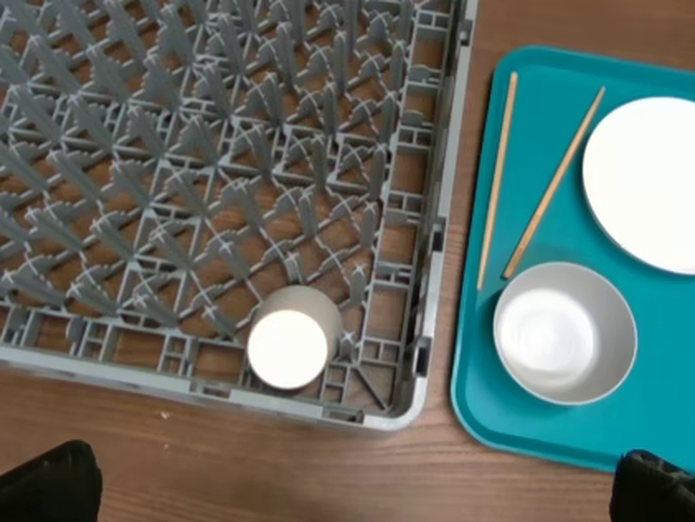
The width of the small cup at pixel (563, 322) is 116 millimeters.
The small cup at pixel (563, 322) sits 487 millimeters from the camera.
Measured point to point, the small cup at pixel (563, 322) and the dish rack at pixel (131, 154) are 437 millimeters apart.
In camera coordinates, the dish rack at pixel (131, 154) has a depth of 515 millimeters.
